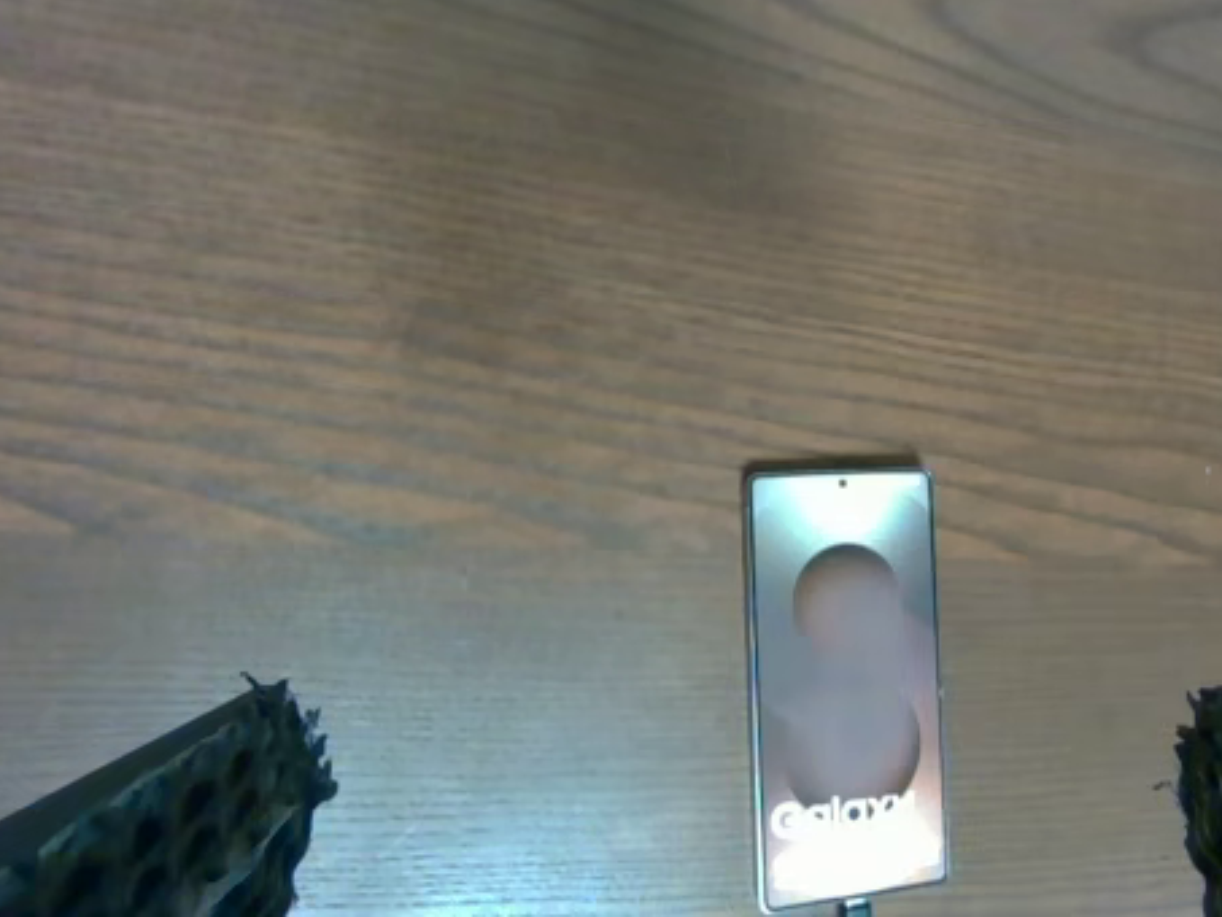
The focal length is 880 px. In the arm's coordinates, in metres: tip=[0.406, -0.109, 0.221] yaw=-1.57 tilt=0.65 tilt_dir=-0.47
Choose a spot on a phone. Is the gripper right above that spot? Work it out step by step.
Phone: pixel (848, 756)
Spot straight below the gripper: (519, 597)
Error right in the image ~ 0.122 m
Error up in the image ~ -0.060 m
Image right, in the arm's axes = (cos(yaw), sin(yaw)) = (cos(-1.57), sin(-1.57)) = (0.001, -1.000)
Image up, in the arm's axes = (-sin(yaw), cos(yaw)) = (1.000, 0.001)
Move = error right * image right + error up * image up = 0.122 * (0.001, -1.000) + (-0.060) * (1.000, 0.001) = (-0.060, -0.122) m
Goal = tip + move = (0.406, -0.109) + (-0.060, -0.122) = (0.346, -0.231) m
Distance to move = sqrt((-0.060)**2 + (-0.122)**2) = 0.136 m
Lined up (within 0.02 m)? 0.136 >= 0.02, so no
